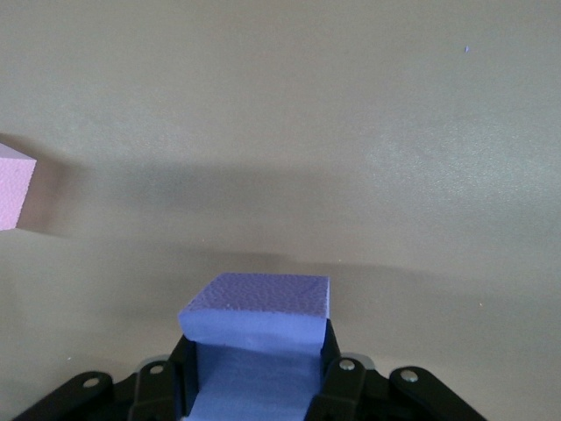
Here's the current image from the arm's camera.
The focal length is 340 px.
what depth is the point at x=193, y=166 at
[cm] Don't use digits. twenty-five centimetres
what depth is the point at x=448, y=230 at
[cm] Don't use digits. twenty-three centimetres
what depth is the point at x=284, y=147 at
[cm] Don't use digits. twenty-four centimetres
